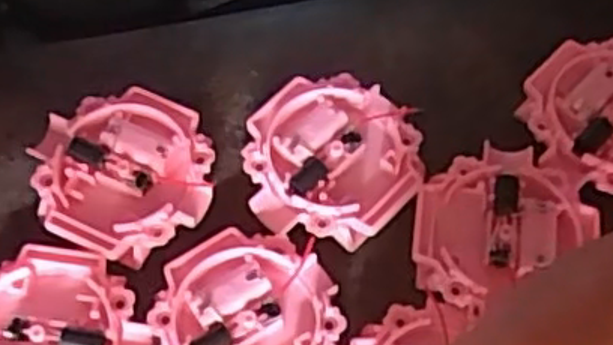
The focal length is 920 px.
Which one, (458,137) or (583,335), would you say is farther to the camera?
(458,137)

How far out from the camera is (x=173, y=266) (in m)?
0.264

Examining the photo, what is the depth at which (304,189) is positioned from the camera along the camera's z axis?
0.272 metres

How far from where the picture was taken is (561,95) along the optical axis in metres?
0.285

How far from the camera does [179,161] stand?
0.277 m

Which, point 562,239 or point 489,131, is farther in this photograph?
point 489,131

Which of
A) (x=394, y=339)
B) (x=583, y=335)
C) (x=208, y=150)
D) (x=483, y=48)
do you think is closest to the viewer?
(x=583, y=335)

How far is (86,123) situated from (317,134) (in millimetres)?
71

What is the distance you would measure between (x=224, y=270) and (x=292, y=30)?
100mm

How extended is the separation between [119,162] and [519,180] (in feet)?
0.393

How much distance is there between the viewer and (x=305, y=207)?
10.64 inches

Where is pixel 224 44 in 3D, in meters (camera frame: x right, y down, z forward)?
(-0.029, -0.045, 0.319)

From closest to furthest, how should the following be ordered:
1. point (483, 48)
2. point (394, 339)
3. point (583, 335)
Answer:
1. point (583, 335)
2. point (394, 339)
3. point (483, 48)

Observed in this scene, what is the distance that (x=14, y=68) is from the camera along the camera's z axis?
315 mm

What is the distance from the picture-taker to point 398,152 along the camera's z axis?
0.280 meters

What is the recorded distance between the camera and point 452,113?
298mm

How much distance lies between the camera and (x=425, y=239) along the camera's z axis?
26.7 cm

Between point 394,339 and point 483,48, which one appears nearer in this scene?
point 394,339

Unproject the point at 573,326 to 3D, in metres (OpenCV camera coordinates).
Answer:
(0.051, 0.029, 0.177)

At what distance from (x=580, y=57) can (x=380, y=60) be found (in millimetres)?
64

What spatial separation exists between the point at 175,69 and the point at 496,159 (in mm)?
112

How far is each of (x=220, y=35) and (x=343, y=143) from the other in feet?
0.237

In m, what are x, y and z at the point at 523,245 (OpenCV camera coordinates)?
(0.062, 0.021, 0.266)
